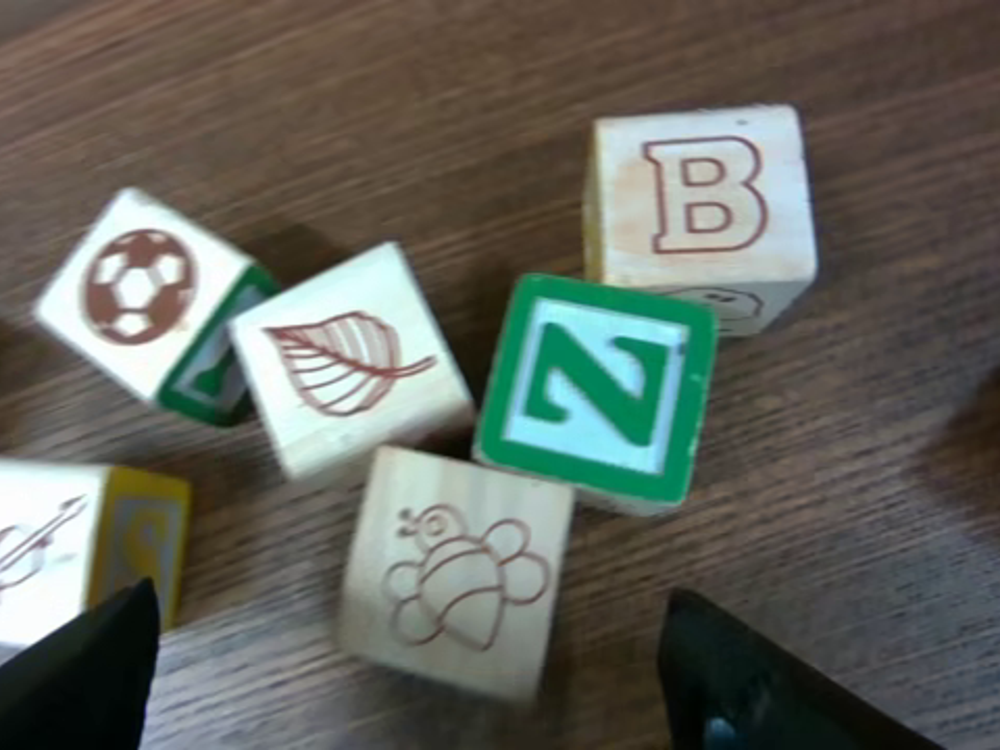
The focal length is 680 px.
1. If a laser pointer held at the violin cube seen at (19, 546) put its dot on the bee cube seen at (457, 567), in which direction across the image was it shining, left or right?
right
2. After applying np.flipud to the image, which would appear higher, the bee cube seen at (457, 567) or the leaf cube seen at (353, 357)?
the bee cube
3. After trading the spots of the violin cube seen at (19, 546) and the leaf cube seen at (353, 357), which way would the leaf cube seen at (353, 357) have moved in the picture, left or right?
left
4. If the leaf cube seen at (353, 357) is nudged a bit to the right in the camera view, does the horizontal gap between it and the football cube seen at (144, 292) shrink?
no
5. Looking from the bottom of the picture upward, is the football cube seen at (144, 292) seen later than the bee cube seen at (457, 567)?
yes
